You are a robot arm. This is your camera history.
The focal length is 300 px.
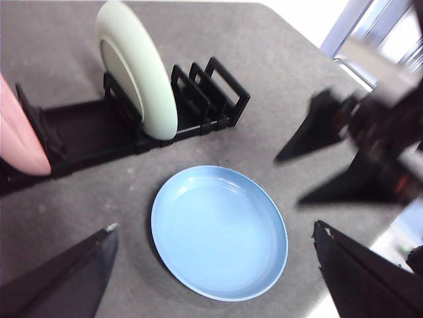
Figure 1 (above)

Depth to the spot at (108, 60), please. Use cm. Depth: 42.6 cm.
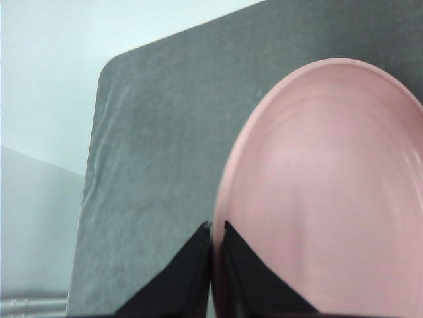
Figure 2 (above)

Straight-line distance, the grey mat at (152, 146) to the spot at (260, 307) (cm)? Looks like 53.1 cm.
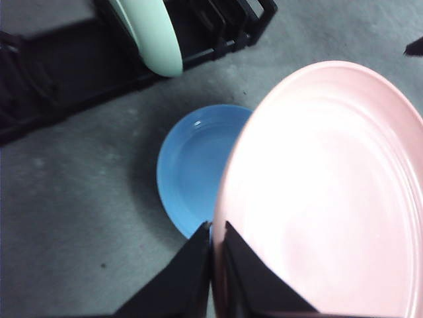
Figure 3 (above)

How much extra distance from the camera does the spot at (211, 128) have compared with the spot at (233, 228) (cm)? By about 29.8 cm.
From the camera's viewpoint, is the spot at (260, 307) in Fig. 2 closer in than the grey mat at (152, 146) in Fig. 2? yes
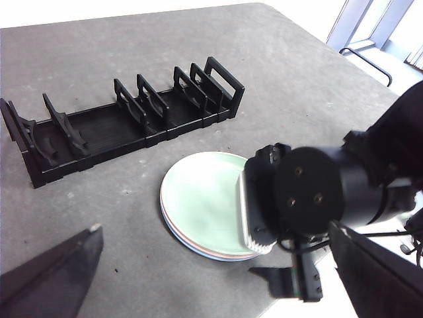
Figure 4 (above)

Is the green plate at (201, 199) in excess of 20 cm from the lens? yes
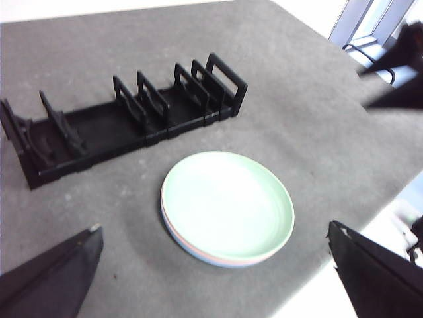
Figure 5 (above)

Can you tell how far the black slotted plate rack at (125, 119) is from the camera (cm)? Its depth is about 55.5 cm.
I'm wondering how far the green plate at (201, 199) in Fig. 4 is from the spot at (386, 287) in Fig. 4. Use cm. Around 41.7 cm, point to point.
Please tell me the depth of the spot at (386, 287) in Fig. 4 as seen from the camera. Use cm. Maybe 8.5 cm.
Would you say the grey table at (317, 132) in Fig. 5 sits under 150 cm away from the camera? yes
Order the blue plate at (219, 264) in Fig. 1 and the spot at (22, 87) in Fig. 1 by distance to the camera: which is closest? The blue plate at (219, 264) in Fig. 1 is closer to the camera.
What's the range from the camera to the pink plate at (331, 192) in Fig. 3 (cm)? It's 20.2 cm away.
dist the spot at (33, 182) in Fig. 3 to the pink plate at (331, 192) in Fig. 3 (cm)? About 31.0 cm, straight-line.
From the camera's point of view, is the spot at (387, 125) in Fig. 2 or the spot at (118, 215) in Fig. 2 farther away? I'd go with the spot at (118, 215) in Fig. 2.
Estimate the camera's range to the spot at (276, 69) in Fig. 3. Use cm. The depth is 49.8 cm.
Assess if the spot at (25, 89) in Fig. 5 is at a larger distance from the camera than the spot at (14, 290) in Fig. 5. yes
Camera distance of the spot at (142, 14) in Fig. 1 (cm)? 75.7 cm.
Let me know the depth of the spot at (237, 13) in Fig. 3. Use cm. The spot at (237, 13) in Fig. 3 sits about 42.9 cm away.
